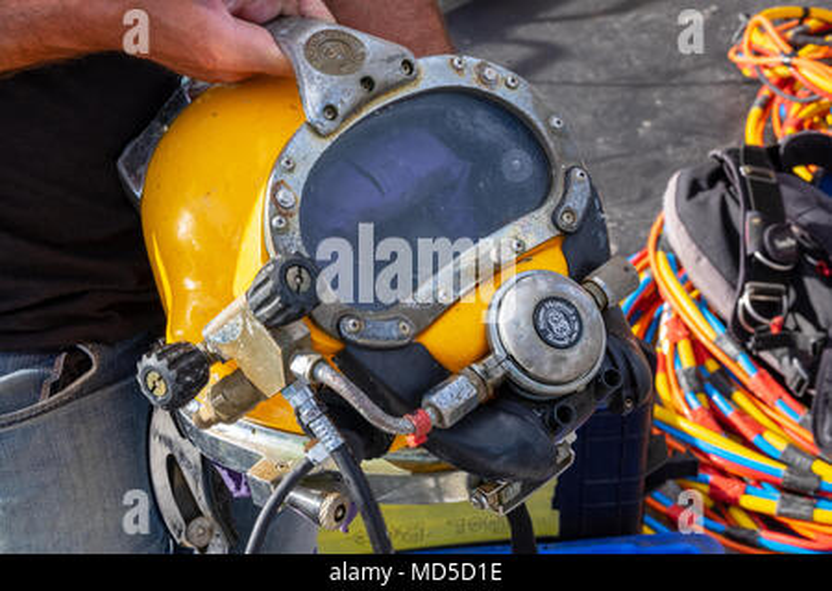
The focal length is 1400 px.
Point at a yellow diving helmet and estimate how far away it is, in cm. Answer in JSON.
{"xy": [374, 285], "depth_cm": 99.5}
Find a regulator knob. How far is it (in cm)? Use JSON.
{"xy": [174, 373], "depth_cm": 94.2}
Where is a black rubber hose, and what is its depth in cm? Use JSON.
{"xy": [363, 501], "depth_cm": 91.1}
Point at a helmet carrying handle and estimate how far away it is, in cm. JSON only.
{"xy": [339, 67], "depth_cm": 100.8}
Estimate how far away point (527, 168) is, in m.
1.046
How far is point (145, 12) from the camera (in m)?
0.980
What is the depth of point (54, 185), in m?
1.110
